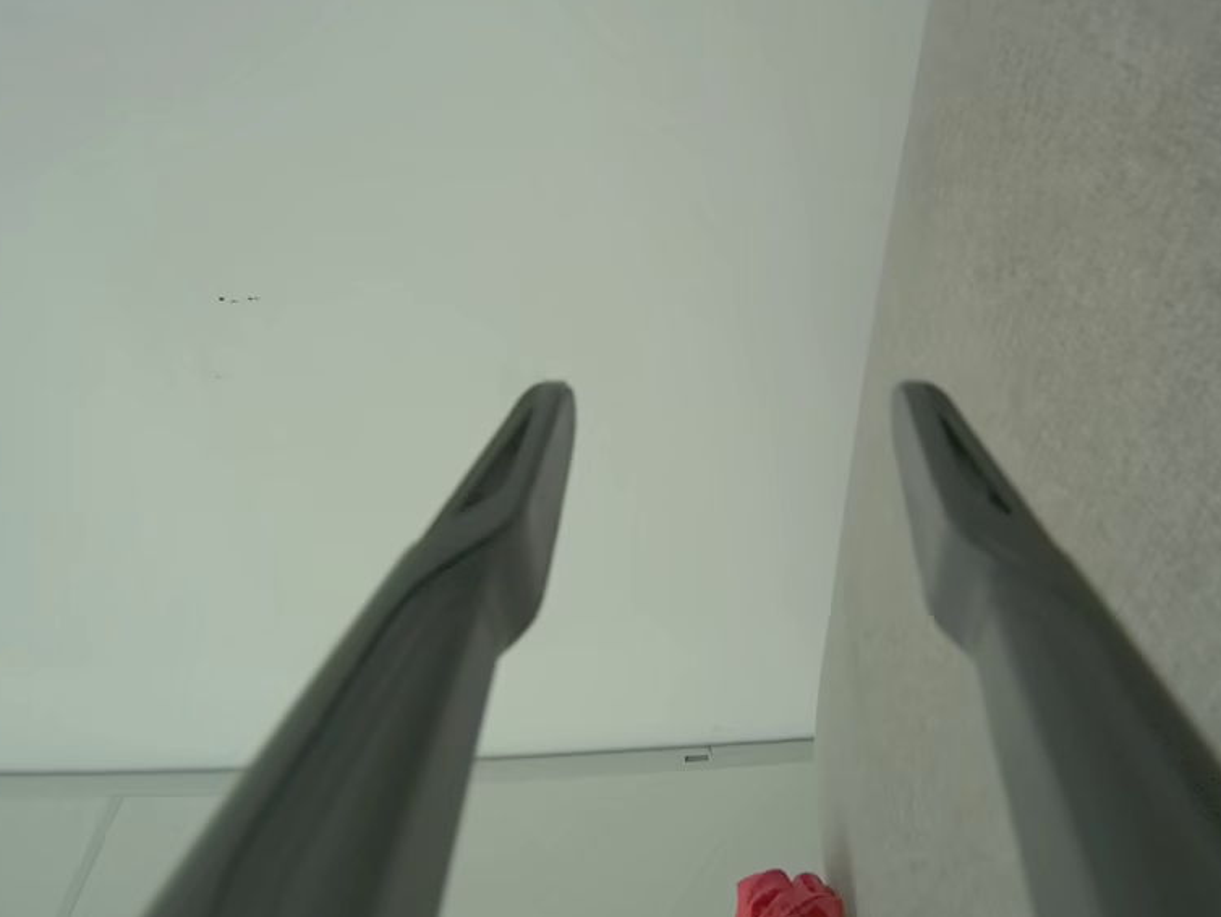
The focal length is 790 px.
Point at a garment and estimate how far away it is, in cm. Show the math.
Position in the image: (791, 912)
Opposite edges: (736, 910), (844, 910)
Apparent span = 844 - 736 = 108 px
Real span ~ 7.1 cm
Depth = focal length * real span / apparent span = 790 * 7.1 / 108 = 51.9 cm
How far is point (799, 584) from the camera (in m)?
0.947
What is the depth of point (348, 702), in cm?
6.7
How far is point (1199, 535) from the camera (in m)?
0.177
